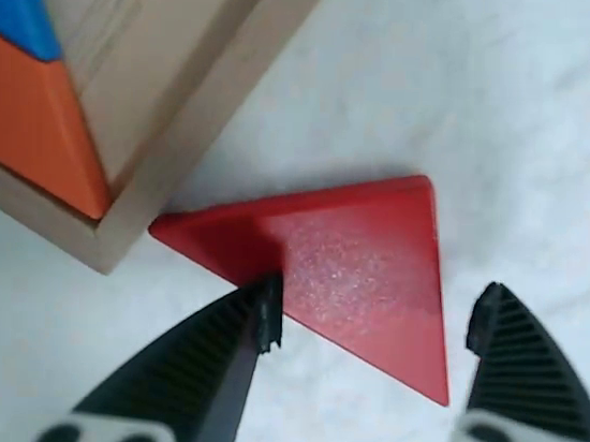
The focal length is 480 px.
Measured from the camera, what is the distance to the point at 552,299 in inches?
5.10

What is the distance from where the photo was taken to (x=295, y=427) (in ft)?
0.515

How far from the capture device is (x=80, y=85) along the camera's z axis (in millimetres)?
106

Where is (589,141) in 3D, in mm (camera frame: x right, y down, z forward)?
(67, -18, 109)

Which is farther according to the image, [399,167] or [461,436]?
[399,167]

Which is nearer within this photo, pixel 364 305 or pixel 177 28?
pixel 177 28

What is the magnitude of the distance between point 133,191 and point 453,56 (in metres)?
0.078

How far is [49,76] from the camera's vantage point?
102 mm

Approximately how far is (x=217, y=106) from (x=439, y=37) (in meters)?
0.049

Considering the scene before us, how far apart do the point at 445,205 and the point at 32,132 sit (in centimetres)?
9.7

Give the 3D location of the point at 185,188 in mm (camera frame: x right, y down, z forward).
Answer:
(-27, -8, 119)

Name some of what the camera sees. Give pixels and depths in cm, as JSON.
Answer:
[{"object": "red triangle", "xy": [359, 256], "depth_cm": 12.2}, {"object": "tray", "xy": [231, 89], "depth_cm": 10.2}]

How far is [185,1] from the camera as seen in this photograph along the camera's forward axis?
97 millimetres

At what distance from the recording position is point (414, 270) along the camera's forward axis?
124 mm

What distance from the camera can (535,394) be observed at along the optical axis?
8.5cm

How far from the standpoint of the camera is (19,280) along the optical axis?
0.134m

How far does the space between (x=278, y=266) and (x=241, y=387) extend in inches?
1.27
